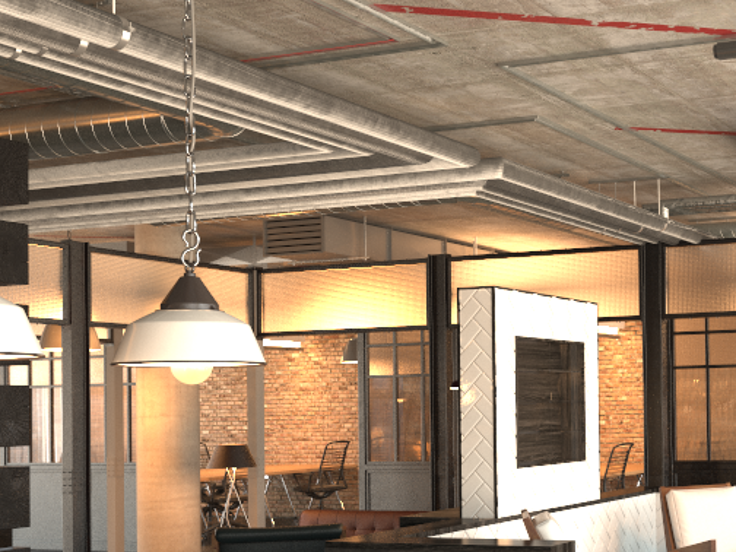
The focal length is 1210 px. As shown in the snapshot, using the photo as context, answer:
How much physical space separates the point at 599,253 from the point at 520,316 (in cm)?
293

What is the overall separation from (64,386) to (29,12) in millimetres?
6036

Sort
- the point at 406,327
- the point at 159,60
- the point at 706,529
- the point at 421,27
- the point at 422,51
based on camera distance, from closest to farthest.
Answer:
the point at 159,60 → the point at 421,27 → the point at 422,51 → the point at 706,529 → the point at 406,327

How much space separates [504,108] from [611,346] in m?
8.36

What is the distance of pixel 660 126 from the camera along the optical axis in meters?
7.18

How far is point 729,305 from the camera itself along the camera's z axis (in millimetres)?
9113

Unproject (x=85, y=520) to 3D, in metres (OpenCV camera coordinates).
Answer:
(-2.04, 1.87, 10.08)

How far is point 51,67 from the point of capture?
5103mm

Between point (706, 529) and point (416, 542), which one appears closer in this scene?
point (416, 542)

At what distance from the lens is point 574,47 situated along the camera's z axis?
5716mm

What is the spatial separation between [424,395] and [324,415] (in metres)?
5.47

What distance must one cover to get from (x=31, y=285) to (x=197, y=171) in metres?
3.26

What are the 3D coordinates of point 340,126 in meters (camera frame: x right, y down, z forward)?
(-0.10, -0.68, 5.94)

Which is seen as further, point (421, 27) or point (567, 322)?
point (567, 322)

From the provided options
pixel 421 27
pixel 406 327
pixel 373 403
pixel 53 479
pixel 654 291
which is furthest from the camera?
pixel 53 479

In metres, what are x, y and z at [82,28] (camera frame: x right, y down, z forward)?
(-0.89, -0.80, 4.56)

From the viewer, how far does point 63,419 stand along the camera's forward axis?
1007 cm

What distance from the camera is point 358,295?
36.5 ft

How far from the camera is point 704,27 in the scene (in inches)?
208

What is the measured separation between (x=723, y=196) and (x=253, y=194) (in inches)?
126

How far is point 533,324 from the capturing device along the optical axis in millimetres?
7190

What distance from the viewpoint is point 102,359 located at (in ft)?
46.8

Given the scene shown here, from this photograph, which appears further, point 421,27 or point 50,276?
point 50,276
